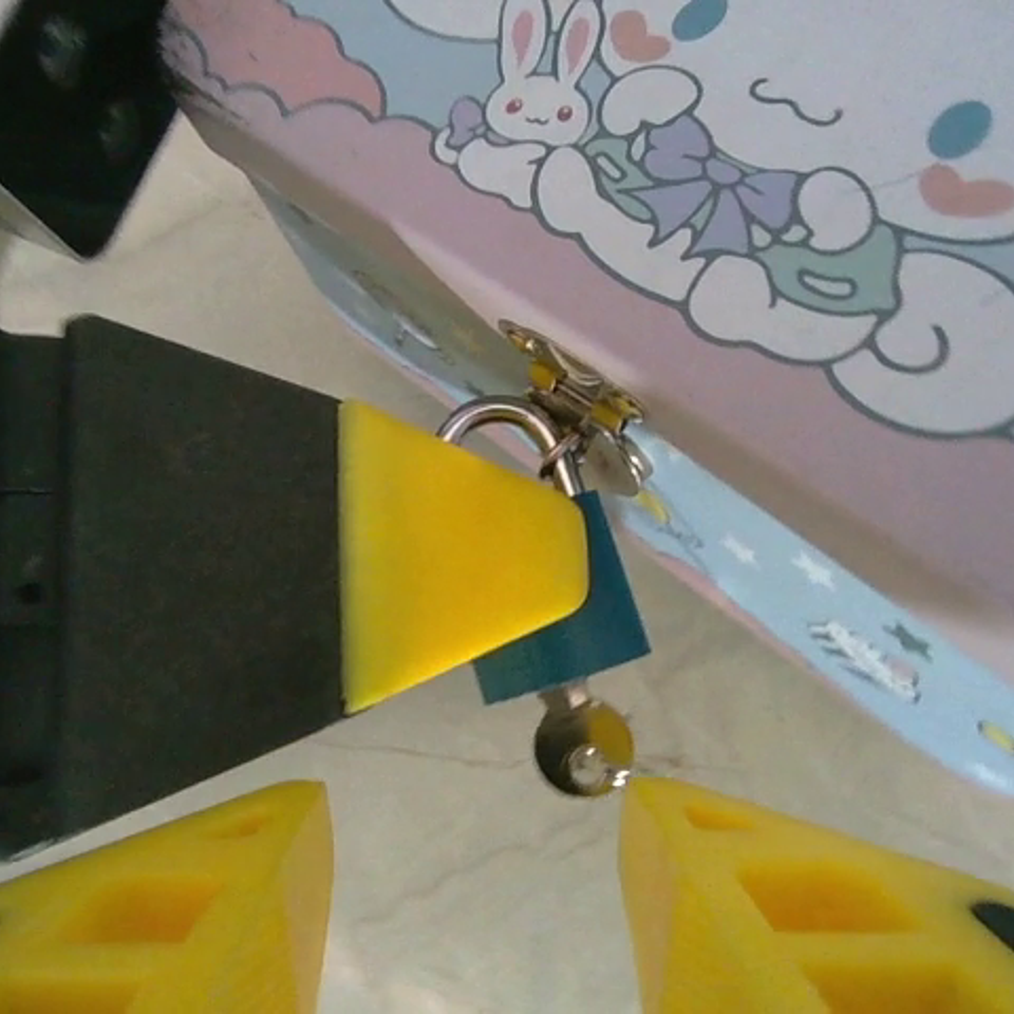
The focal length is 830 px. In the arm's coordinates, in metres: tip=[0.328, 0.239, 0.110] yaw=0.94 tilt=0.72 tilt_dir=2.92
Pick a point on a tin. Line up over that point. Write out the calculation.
Tin: pixel (810, 212)
Where the gripper would land: (533, 791)
Offset right in the image ~ 0.040 m
Offset up in the image ~ 0.065 m
Image right, in the arm's axes = (cos(yaw), sin(yaw)) = (cos(0.94), sin(0.94)) = (0.590, 0.808)
Image up, in the arm's axes = (-sin(yaw), cos(yaw)) = (-0.808, 0.590)
Move = offset right * image right + offset up * image up = 0.040 * (0.590, 0.808) + 0.065 * (-0.808, 0.590) = (-0.029, 0.071) m
Goal = tip + move = (0.328, 0.239) + (-0.029, 0.071) = (0.299, 0.310) m
Length of the move = sqrt((-0.029)**2 + 0.071**2) = 0.077 m
Lined up to begin with (within 0.02 m)? 0.077 >= 0.02, so no
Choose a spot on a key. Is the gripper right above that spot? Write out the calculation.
Key: pixel (577, 742)
Where the gripper would land: (533, 791)
Offset right in the image ~ 0.006 m
Offset up in the image ~ 0.007 m
Image right, in the arm's axes = (cos(yaw), sin(yaw)) = (cos(0.94), sin(0.94)) = (0.590, 0.808)
Image up, in the arm's axes = (-sin(yaw), cos(yaw)) = (-0.808, 0.590)
Move = offset right * image right + offset up * image up = 0.006 * (0.590, 0.808) + 0.007 * (-0.808, 0.590) = (-0.002, 0.009) m
Goal = tip + move = (0.328, 0.239) + (-0.002, 0.009) = (0.326, 0.248) m
Length of the move = sqrt((-0.002)**2 + 0.009**2) = 0.009 m
Lined up (within 0.02 m)? 0.009 < 0.02, so yes
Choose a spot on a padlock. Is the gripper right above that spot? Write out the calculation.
Padlock: pixel (607, 628)
Where the gripper would land: (533, 791)
Offset right in the image ~ 0.011 m
Offset up in the image ~ 0.023 m
Image right, in the arm's axes = (cos(yaw), sin(yaw)) = (cos(0.94), sin(0.94)) = (0.590, 0.808)
Image up, in the arm's axes = (-sin(yaw), cos(yaw)) = (-0.808, 0.590)
Move = offset right * image right + offset up * image up = 0.011 * (0.590, 0.808) + 0.023 * (-0.808, 0.590) = (-0.012, 0.022) m
Goal = tip + move = (0.328, 0.239) + (-0.012, 0.022) = (0.316, 0.261) m
Length of the move = sqrt((-0.012)**2 + 0.022**2) = 0.025 m
Lined up (within 0.02 m)? 0.025 >= 0.02, so no
